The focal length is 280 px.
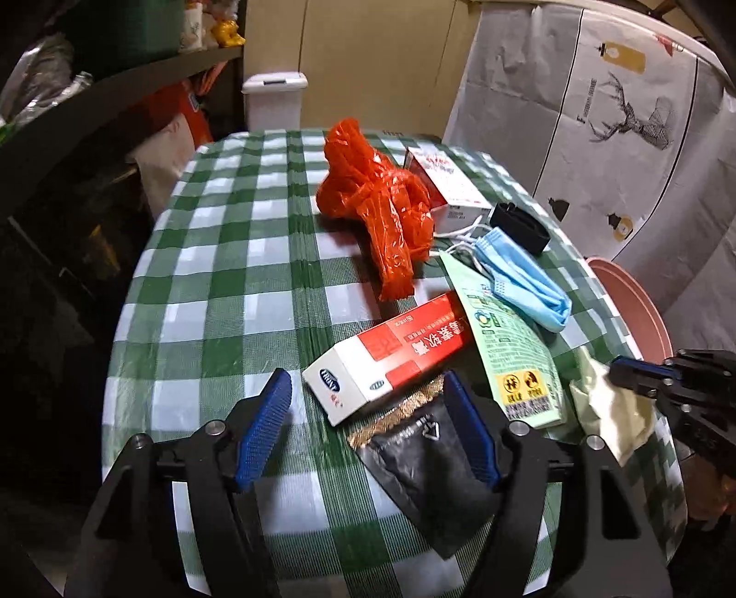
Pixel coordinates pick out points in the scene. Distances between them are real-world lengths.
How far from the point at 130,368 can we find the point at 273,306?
0.356ft

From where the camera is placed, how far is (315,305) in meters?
0.182

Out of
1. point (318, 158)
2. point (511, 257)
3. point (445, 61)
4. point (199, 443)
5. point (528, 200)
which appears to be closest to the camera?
point (199, 443)

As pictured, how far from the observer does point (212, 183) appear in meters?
0.259

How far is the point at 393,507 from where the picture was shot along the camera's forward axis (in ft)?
0.366

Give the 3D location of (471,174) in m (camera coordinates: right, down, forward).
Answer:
(0.148, -0.181, 0.360)

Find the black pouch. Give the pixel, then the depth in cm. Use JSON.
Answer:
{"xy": [427, 465], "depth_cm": 12.4}

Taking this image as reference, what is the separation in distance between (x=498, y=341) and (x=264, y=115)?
86.5 cm

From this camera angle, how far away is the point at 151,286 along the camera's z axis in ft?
0.548

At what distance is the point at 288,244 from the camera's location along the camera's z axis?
0.700 feet

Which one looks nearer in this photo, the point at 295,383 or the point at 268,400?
the point at 268,400

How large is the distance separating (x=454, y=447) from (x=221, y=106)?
1121 millimetres

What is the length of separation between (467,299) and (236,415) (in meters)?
0.136

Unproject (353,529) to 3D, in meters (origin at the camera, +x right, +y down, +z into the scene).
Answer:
(-0.007, 0.110, 0.102)

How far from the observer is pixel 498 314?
167mm

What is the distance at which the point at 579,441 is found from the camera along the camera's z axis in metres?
0.139

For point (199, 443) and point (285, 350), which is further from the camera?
point (285, 350)

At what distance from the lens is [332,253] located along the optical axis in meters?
0.214
